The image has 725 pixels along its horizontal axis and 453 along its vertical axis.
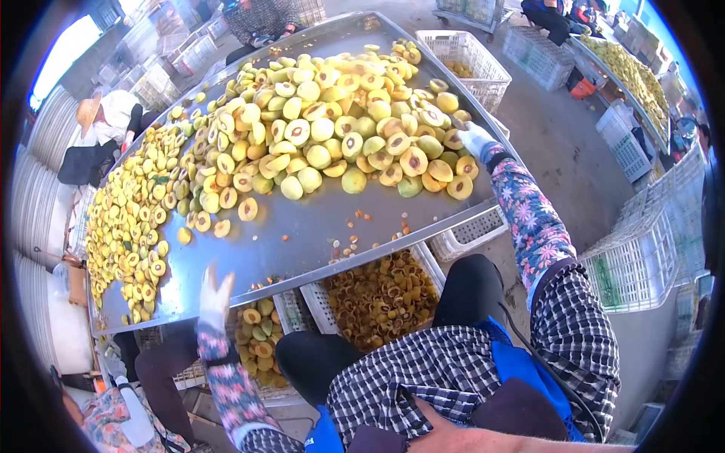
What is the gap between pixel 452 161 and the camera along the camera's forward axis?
514 millimetres

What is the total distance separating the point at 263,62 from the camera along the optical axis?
2.623ft

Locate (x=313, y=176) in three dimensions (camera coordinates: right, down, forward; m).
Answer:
(-0.125, -0.096, 0.532)

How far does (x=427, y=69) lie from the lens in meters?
0.68

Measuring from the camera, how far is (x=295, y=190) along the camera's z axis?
1.706 feet

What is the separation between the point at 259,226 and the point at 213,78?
0.95 m

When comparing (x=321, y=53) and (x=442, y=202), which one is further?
(x=321, y=53)

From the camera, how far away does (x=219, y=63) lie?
3.852 ft

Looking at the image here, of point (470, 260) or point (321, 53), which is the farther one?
point (321, 53)

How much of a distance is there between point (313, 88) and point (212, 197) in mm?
405

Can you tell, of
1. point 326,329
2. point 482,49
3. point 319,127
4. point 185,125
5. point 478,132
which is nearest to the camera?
point 478,132

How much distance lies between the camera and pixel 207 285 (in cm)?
35.6

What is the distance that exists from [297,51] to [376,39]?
1.123 feet

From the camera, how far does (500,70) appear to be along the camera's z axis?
0.78m

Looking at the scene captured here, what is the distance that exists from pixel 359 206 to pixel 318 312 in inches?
12.29

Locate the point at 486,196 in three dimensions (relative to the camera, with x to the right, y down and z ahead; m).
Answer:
(0.329, -0.058, 0.576)

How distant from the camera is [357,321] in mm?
650

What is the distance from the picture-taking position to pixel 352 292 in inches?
27.88

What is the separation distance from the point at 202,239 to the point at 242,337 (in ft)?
1.28

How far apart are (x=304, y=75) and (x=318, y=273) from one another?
0.48 m

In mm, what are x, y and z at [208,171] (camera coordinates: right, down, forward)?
(-445, -130, 540)

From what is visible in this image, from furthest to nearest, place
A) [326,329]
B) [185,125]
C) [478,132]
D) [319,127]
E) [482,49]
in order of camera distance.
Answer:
[482,49] → [185,125] → [326,329] → [319,127] → [478,132]
